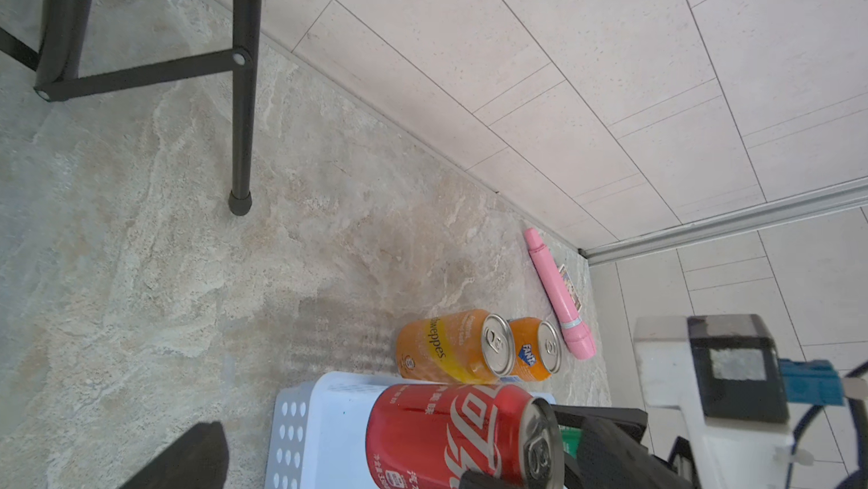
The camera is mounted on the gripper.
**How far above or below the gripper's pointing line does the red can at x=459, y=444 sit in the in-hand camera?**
down 12 cm

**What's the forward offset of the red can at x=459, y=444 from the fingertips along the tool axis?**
8 cm

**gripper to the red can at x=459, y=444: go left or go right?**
right

